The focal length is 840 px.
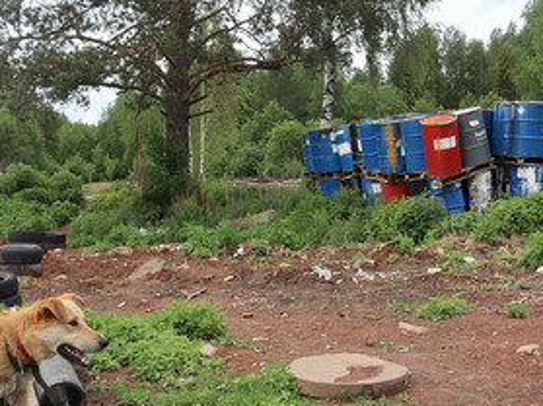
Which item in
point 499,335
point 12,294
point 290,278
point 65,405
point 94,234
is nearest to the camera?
point 65,405

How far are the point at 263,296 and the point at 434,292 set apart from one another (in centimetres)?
251

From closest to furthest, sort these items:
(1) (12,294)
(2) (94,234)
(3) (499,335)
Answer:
(3) (499,335) < (1) (12,294) < (2) (94,234)

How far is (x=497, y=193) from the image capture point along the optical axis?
1812 centimetres

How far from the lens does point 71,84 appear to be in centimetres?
1961

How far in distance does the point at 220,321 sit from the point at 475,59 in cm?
6902

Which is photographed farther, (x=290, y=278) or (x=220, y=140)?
(x=220, y=140)

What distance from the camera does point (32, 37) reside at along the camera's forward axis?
20955mm

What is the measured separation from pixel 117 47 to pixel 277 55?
383 centimetres

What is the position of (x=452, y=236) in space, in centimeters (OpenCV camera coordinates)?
(354, 65, 1609)

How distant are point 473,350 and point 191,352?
2.78 meters

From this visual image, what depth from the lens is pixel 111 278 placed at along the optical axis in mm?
14996

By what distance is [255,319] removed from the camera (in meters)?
10.5

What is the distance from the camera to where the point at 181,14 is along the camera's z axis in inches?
760

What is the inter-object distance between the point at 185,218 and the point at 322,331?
1178 cm

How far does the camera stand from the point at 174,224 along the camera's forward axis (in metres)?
20.6

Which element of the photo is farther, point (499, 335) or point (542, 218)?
point (542, 218)

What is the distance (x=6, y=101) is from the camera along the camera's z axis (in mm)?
21460

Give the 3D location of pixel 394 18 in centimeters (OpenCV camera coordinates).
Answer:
(400, -601, 2702)

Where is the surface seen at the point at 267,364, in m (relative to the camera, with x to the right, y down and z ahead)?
(-0.03, 1.53, 7.89)

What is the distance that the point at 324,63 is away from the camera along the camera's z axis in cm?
2121

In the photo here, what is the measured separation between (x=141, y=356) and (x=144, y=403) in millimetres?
1080

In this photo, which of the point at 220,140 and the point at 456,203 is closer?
the point at 456,203
